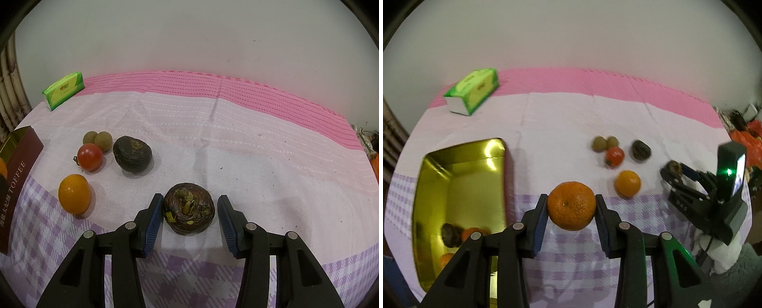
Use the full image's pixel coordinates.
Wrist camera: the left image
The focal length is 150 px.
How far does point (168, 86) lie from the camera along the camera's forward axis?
0.284m

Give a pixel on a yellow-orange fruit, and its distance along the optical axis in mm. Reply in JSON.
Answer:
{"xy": [74, 193], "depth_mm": 93}

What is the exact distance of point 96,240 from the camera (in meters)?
0.061

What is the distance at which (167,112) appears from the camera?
0.214 meters

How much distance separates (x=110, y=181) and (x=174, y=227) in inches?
3.32

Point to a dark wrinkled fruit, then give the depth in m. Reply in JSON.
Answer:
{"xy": [132, 157], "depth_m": 0.125}

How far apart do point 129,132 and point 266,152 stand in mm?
182

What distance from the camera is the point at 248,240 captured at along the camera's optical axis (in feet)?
0.225

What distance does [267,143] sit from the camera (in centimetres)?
17.8

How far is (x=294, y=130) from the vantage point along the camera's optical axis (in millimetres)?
207

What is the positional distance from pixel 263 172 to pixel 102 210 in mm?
171

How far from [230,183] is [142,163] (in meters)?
0.087

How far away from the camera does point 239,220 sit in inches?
3.35

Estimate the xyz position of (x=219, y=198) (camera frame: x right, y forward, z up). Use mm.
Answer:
(24, 116, -31)

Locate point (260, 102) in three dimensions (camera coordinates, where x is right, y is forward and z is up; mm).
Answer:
(144, 255, 119)

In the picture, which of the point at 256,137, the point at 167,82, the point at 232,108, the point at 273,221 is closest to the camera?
the point at 273,221

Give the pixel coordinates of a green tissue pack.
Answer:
(63, 90)

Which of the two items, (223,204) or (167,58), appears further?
(167,58)

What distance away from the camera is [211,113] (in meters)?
0.212

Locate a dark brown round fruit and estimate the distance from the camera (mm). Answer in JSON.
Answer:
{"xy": [189, 210], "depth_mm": 98}

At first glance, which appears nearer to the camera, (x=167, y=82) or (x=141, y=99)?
(x=141, y=99)

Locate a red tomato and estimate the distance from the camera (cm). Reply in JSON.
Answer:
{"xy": [90, 157], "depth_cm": 12.9}
